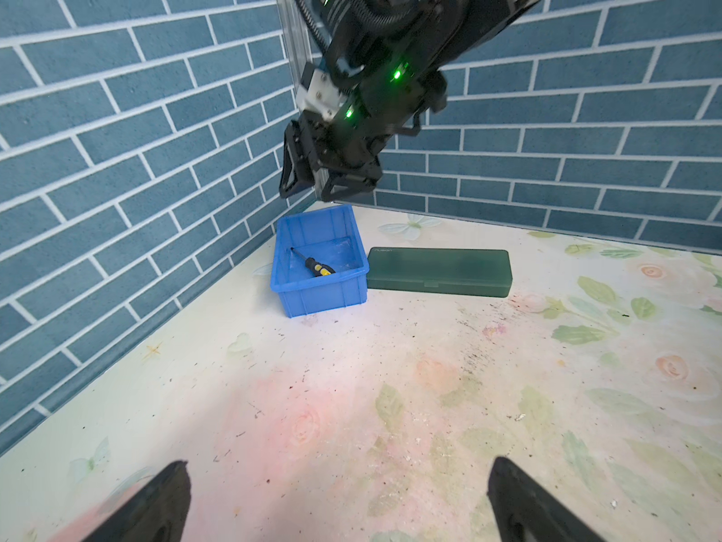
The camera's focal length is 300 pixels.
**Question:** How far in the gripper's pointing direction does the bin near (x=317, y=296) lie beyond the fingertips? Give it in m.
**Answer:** 0.295 meters

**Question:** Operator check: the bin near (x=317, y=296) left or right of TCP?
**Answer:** Left

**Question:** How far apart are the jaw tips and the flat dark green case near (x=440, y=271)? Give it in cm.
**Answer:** 36.5 centimeters

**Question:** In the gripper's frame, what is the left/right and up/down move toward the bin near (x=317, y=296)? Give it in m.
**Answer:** 0.032 meters left / 0.114 meters down

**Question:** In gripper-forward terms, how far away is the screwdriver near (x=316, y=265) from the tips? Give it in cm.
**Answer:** 38.5 centimeters

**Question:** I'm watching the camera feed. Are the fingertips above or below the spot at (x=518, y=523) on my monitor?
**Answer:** Above

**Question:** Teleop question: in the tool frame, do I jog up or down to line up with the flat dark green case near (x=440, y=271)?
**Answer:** Down

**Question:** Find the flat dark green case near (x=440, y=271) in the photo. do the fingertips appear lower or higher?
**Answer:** Lower

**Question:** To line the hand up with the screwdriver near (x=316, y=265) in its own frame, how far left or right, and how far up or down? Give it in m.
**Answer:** 0.040 meters left / 0.112 meters down

